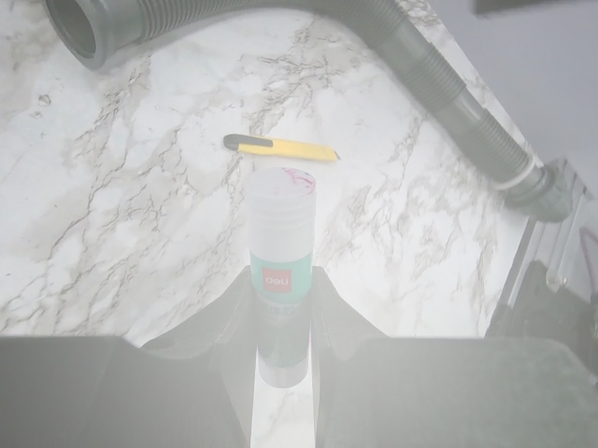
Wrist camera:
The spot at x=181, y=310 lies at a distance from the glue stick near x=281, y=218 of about 17.7 centimeters.
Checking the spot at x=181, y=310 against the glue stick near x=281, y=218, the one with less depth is the glue stick near x=281, y=218.
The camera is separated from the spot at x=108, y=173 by 24.2 centimeters.
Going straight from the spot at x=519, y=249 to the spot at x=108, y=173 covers 46.8 centimeters.
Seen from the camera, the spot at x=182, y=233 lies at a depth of 25.7 centimeters.
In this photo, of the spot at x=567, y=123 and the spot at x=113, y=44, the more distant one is the spot at x=567, y=123.
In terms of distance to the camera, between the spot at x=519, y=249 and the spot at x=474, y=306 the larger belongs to the spot at x=519, y=249.
